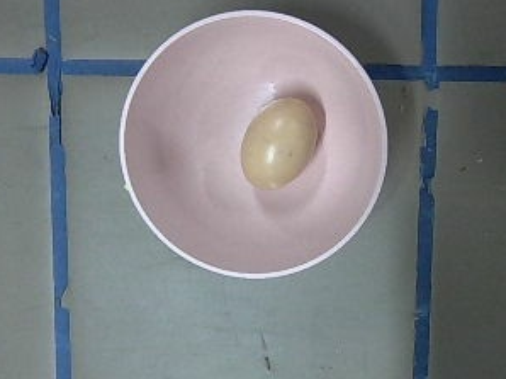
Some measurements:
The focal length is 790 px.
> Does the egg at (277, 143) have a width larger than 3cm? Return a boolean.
True
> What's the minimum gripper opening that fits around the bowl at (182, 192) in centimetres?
About 15.0cm.
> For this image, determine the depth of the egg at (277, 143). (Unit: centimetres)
Maybe 46.8cm.
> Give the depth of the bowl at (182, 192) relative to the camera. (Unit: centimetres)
I'd say 48.0cm.
